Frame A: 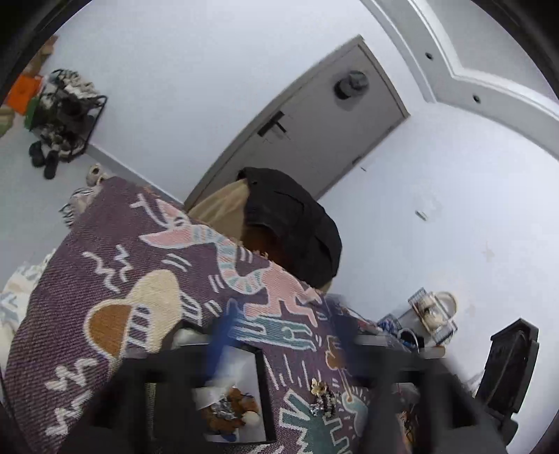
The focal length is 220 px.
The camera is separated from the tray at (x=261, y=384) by 19.6 centimetres.
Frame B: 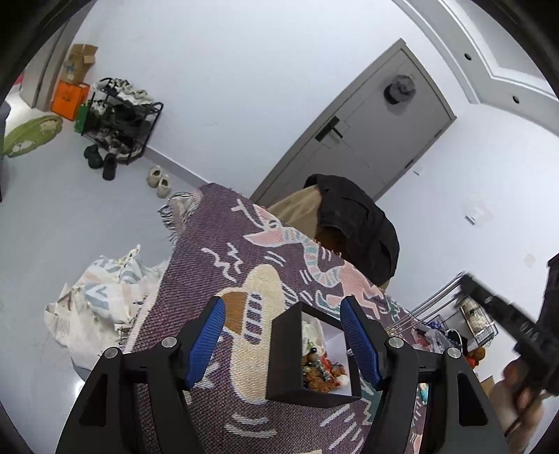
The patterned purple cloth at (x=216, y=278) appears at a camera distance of 26.6 centimetres.
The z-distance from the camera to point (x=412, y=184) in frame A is 121.4 centimetres.
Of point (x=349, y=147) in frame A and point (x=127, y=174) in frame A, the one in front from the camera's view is point (x=127, y=174) in frame A.
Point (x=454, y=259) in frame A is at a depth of 83.8 centimetres.
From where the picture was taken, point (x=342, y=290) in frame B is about 47.8 centimetres away.
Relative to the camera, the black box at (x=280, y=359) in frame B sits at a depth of 21.6 centimetres.
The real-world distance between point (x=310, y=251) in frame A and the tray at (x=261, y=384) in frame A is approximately 54.6 centimetres.
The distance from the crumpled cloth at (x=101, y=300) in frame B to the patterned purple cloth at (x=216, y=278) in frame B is 21.3 centimetres.
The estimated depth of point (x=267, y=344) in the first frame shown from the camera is 32.2 centimetres.
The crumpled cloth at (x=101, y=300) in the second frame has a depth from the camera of 24.8 centimetres.
